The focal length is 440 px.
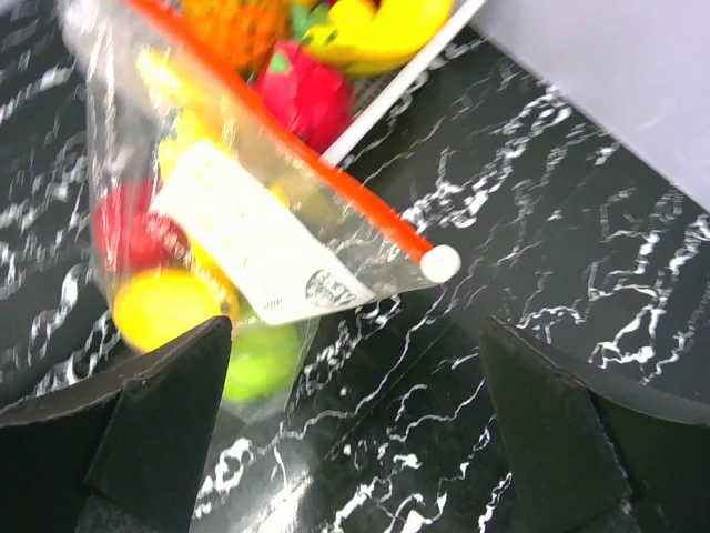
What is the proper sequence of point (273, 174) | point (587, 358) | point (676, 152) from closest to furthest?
point (273, 174) → point (587, 358) → point (676, 152)

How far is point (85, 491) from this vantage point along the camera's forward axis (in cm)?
7.1

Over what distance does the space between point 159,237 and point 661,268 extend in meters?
0.473

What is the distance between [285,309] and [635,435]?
0.185 m

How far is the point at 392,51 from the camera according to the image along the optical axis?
363 mm

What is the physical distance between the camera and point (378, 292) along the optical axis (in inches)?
8.53

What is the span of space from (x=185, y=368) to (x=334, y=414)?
0.290m

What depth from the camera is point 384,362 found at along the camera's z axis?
1.305 feet

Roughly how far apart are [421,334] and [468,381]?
0.060 metres

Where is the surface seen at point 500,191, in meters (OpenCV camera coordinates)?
(0.149, -0.084, 0.458)

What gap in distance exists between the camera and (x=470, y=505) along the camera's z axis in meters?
0.368

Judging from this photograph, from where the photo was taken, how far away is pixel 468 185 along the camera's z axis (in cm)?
45.7

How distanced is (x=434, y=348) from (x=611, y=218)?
243 millimetres

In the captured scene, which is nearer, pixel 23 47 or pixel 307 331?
pixel 307 331

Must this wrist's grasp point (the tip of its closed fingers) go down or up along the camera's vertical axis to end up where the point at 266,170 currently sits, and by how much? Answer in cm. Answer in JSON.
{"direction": "up", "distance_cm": 7.2}

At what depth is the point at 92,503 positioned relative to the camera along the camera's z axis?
0.239 feet

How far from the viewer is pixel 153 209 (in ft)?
0.864

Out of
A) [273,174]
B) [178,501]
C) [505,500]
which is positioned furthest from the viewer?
[505,500]

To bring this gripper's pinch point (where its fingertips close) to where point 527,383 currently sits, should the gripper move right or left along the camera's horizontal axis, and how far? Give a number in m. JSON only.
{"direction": "right", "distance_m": 0.044}

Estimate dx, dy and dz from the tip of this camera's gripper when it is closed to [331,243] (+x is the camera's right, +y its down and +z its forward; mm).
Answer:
(-13, -33, 72)

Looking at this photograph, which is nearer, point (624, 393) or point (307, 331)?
point (624, 393)

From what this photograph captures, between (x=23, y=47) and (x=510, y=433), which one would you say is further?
(x=23, y=47)

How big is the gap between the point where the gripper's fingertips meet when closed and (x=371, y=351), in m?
0.257

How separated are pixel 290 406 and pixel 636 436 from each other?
0.344 meters

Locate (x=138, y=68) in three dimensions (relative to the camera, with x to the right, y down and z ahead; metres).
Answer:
(-0.127, -0.116, 0.246)

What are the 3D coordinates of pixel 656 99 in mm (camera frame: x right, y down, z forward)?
(299, -173, 432)

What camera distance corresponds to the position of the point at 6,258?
401 millimetres
